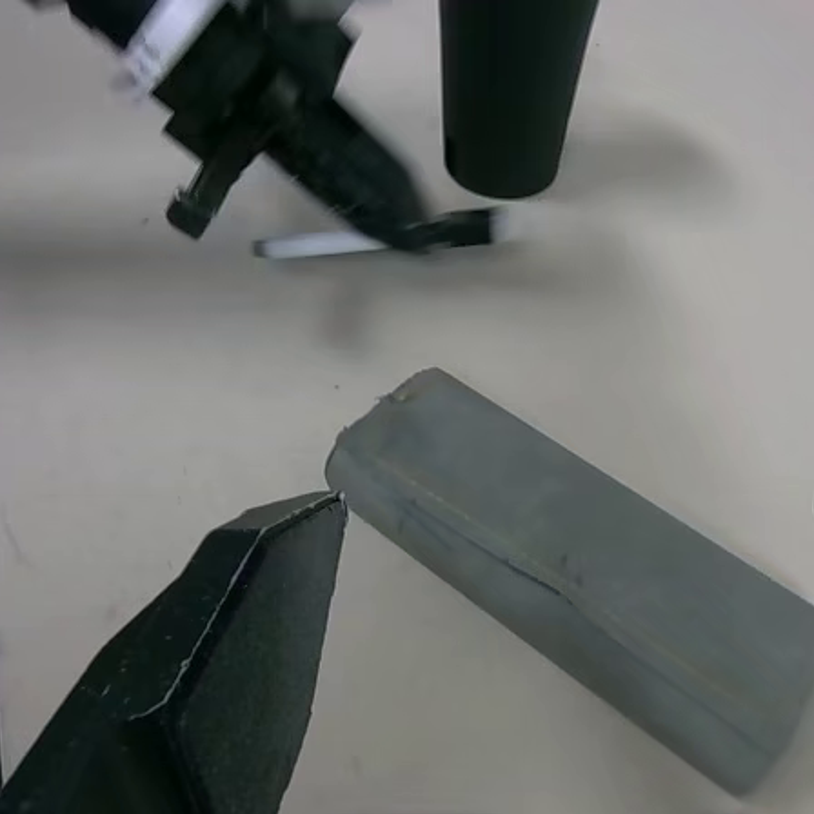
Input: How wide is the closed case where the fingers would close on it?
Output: roughly 5.6 centimetres
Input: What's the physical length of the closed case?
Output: roughly 15.7 centimetres
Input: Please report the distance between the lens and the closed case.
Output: roughly 20.8 centimetres
